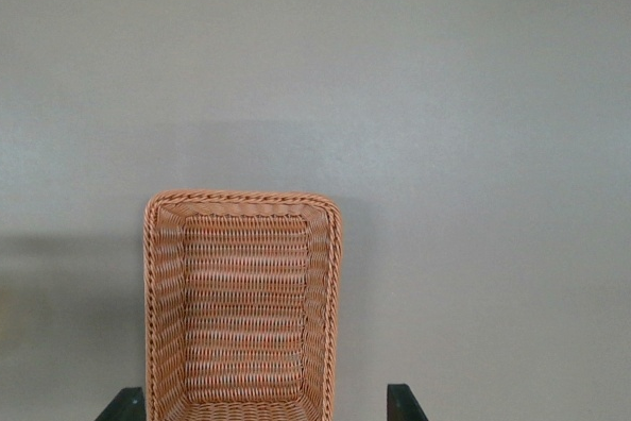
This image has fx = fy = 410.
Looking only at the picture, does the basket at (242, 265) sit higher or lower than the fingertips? Higher
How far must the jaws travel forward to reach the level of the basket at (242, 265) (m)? 0.409 m
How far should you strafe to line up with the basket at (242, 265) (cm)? Left by 5.6 cm
